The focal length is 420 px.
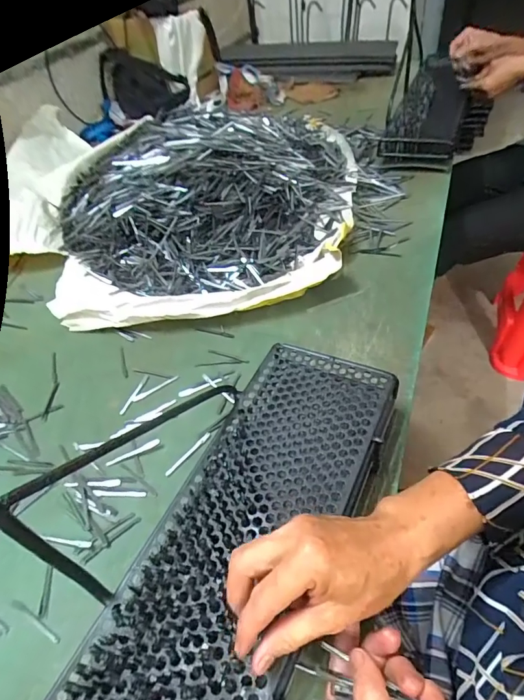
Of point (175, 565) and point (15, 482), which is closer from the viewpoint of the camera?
point (175, 565)

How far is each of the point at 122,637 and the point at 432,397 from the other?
1118 mm

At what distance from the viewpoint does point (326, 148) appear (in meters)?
0.967

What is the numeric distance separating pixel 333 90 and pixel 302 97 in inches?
4.11

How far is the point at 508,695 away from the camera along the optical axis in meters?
0.275

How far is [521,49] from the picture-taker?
964mm

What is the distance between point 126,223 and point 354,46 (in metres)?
1.135

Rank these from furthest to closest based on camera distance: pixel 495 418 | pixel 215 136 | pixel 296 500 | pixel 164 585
pixel 495 418 → pixel 215 136 → pixel 296 500 → pixel 164 585

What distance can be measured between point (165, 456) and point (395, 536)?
299 millimetres

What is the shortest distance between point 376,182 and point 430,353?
657mm

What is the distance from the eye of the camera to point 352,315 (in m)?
0.623

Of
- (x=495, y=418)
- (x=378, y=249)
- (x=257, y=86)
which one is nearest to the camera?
(x=378, y=249)

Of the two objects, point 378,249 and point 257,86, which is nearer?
point 378,249

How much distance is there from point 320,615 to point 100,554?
26.4 centimetres

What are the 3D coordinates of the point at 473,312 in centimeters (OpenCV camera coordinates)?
(72.4, -12.8, 144.2)

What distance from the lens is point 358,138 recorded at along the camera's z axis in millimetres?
1063

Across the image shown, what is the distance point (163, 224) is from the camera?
2.454ft

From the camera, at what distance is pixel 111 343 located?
656 millimetres

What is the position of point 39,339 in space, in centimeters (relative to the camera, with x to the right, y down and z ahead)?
(-36.2, -1.6, 68.7)

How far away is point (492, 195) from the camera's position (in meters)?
0.984

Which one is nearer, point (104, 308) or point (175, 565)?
point (175, 565)

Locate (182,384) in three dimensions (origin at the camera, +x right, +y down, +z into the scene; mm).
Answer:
(-109, 47, 576)

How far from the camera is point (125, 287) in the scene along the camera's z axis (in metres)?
0.696
